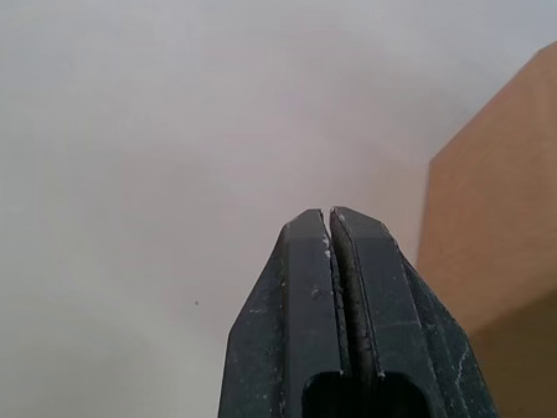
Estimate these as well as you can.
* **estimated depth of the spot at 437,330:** 64mm
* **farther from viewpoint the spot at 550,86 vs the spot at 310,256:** the spot at 550,86
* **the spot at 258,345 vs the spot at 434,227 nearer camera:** the spot at 258,345
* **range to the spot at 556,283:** 121mm
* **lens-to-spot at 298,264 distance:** 72mm
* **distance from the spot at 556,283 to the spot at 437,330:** 74mm
